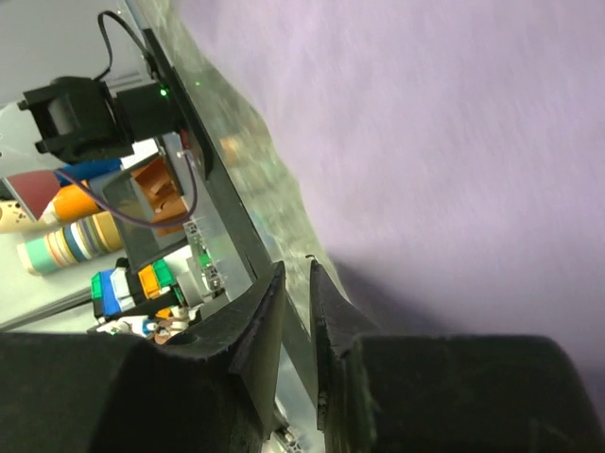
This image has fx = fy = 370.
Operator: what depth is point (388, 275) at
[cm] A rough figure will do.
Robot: That's 12cm.
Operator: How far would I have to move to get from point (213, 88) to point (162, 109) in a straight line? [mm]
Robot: Roughly 155mm in a straight line.
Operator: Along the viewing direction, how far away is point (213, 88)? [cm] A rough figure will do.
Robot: 31cm, roughly.
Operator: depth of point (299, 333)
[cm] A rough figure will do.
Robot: Around 37cm.
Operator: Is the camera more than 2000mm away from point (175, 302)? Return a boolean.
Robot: False
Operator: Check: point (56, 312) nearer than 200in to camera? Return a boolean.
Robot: True
